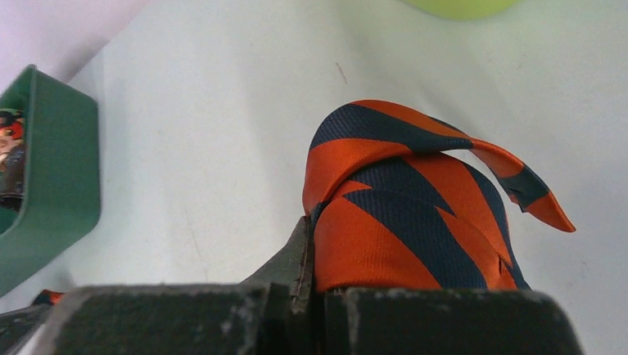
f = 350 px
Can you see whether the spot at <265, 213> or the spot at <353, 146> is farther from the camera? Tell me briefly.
The spot at <265, 213> is the farther one.
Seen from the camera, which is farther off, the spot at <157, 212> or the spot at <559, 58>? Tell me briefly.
The spot at <157, 212> is the more distant one.
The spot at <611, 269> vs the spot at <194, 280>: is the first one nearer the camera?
yes
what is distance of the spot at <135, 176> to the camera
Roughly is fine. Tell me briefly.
It's 422 mm away.
